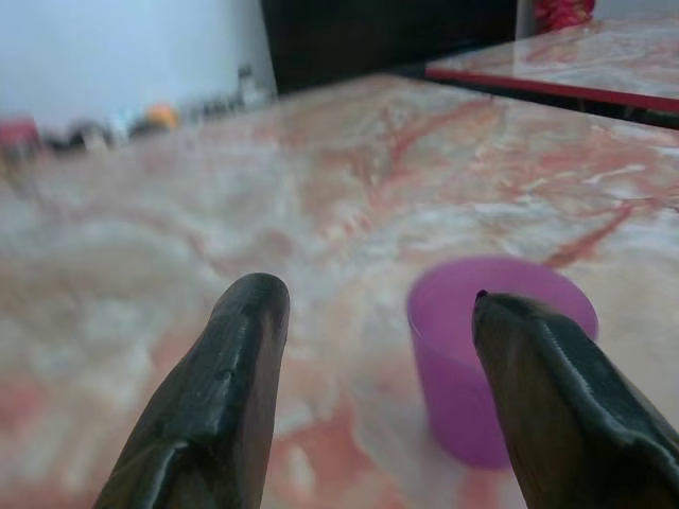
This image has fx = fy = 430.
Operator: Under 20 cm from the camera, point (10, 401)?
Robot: No.
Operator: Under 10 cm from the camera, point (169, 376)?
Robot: Yes.
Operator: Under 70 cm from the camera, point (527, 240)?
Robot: Yes.
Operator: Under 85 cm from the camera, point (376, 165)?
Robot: Yes.
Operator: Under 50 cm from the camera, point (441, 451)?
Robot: Yes.
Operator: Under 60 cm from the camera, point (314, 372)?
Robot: Yes.
